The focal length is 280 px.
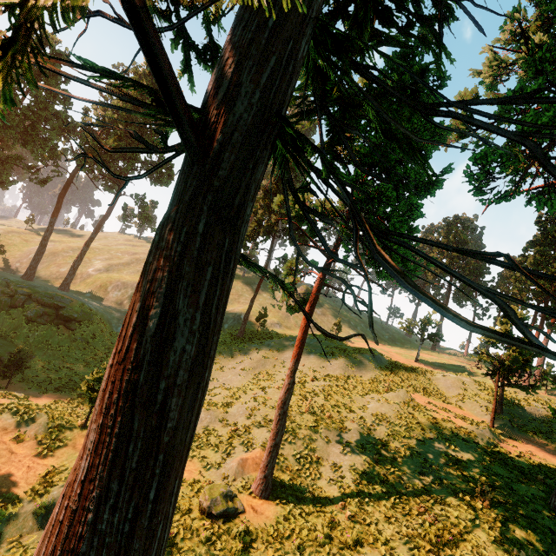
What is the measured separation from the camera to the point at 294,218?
1714cm

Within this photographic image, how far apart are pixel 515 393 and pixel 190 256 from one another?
120 ft

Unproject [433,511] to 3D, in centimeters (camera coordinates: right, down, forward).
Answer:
(647, 973, 1159)

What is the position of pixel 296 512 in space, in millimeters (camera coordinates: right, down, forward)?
(786, 9893, 11703)

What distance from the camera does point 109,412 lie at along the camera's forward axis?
3412mm

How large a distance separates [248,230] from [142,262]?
99.1ft

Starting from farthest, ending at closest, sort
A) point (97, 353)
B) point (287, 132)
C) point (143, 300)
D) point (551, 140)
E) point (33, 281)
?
point (33, 281)
point (97, 353)
point (551, 140)
point (287, 132)
point (143, 300)

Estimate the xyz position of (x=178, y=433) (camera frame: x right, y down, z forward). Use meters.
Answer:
(-1.30, 2.02, 3.62)

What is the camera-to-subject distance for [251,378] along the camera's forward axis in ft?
84.7

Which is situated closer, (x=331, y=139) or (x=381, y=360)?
(x=331, y=139)

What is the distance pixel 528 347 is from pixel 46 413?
18224mm

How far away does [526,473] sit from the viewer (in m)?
13.9

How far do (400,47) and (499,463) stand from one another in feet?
73.7

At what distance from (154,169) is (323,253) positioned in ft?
34.7

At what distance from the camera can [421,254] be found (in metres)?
3.83

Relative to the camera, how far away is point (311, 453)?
15.6 metres

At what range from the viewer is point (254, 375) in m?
26.4

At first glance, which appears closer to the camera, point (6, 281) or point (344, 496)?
point (344, 496)

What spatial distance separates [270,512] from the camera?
11680 millimetres

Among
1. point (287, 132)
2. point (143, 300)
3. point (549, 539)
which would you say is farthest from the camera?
point (549, 539)

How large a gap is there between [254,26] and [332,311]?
58089mm

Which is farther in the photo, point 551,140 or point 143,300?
point 551,140

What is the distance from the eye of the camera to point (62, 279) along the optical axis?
4353 centimetres
